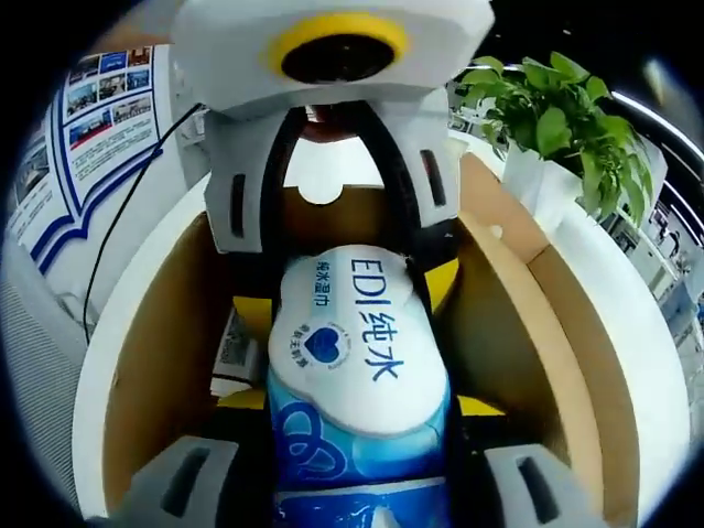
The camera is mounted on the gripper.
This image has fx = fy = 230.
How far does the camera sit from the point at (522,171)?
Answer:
282 millimetres
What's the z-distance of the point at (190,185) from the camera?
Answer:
1801 millimetres
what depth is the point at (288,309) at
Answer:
103 millimetres
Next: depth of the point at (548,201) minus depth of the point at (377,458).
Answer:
209 millimetres
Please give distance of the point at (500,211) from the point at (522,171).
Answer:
229 millimetres
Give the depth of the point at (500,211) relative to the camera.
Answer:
158 millimetres
